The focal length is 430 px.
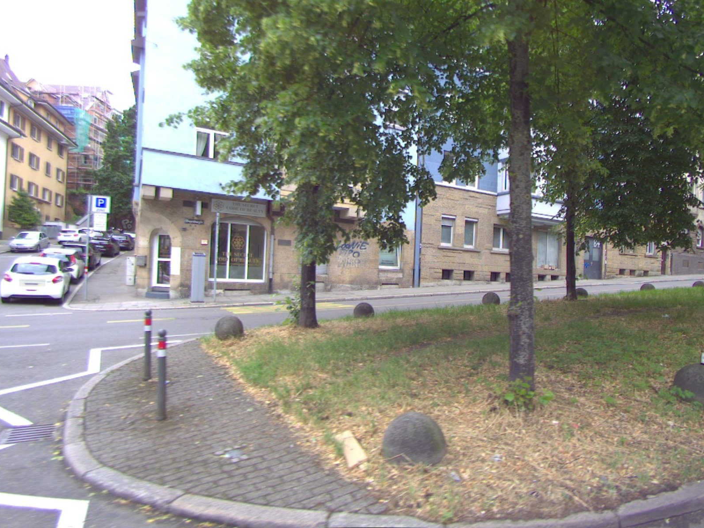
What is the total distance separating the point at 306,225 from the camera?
626 centimetres

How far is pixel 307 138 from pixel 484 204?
22.1 m

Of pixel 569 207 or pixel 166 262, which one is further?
pixel 166 262

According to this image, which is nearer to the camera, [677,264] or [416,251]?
[416,251]

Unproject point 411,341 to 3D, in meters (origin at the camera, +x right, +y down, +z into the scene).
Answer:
(0.90, 1.13, 6.51)

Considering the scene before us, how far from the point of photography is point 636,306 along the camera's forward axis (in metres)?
10.2

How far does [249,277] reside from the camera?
18.3 meters

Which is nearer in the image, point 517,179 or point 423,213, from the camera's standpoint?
point 517,179

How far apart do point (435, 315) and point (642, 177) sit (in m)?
4.79

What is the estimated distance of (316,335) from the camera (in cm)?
769

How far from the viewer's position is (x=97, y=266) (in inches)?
1065

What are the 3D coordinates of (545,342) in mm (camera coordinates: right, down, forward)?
(2826, 1094, 6167)

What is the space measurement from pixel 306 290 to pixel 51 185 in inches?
2458

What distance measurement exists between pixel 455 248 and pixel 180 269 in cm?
1358

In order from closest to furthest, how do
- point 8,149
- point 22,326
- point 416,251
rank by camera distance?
point 22,326 < point 416,251 < point 8,149

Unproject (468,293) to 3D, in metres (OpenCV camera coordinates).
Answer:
(5.06, 1.23, 18.56)

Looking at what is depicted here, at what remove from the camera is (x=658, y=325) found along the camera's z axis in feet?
24.3

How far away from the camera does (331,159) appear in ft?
15.9

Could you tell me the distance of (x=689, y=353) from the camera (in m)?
5.69

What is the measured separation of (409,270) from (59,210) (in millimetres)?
56267

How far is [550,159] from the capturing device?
20.7ft

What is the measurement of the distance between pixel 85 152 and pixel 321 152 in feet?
230

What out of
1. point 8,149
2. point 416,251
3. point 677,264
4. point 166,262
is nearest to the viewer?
point 166,262
